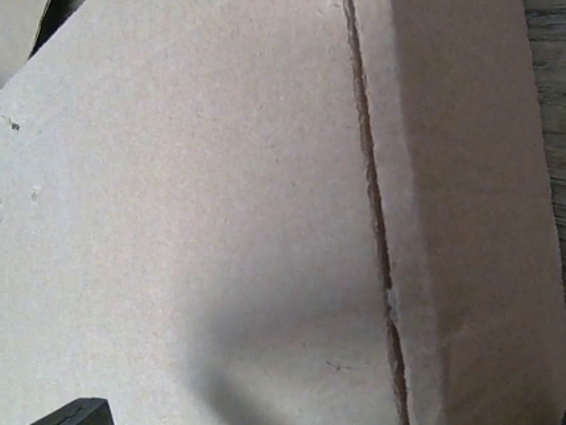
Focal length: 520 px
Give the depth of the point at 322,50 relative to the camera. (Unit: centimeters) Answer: Roughly 8.7 centimeters from the viewpoint.
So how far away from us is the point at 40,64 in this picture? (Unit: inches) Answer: 6.8 inches, roughly.
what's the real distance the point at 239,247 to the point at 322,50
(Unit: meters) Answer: Roughly 0.041 meters in a straight line.
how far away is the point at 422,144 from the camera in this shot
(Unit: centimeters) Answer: It's about 7.9 centimeters away.
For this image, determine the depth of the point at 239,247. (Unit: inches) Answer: 4.1 inches, roughly.
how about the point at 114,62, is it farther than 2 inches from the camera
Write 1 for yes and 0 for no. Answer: 1
